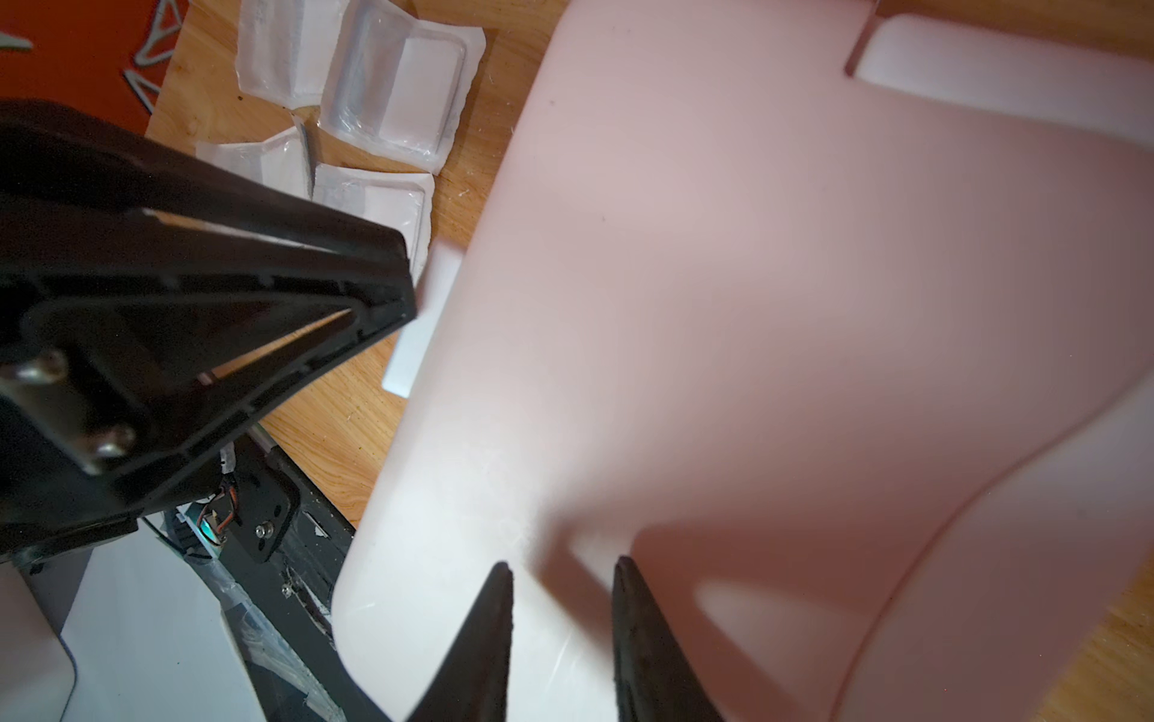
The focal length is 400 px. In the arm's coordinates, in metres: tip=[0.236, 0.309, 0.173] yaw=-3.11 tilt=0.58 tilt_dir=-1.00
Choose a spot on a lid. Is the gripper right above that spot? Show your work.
Lid: pixel (749, 281)
Where the gripper would land: (573, 574)
Error right in the image ≈ 0.039 m
Error up in the image ≈ 0.066 m
Image right, in the arm's axes = (cos(yaw), sin(yaw)) = (cos(-3.11), sin(-3.11)) = (-1.000, -0.032)
Image up, in the arm's axes = (-sin(yaw), cos(yaw)) = (0.032, -1.000)
Move = error right × image right + error up × image up = 0.039 × (-1.000, -0.032) + 0.066 × (0.032, -1.000) = (-0.037, -0.067) m
Goal = tip + move = (0.236, 0.309) + (-0.037, -0.067) = (0.199, 0.242) m
Length of the move = √((-0.037)² + (-0.067)²) = 0.077 m
Lined up (within 0.02 m)? 0.077 ≥ 0.02, so no
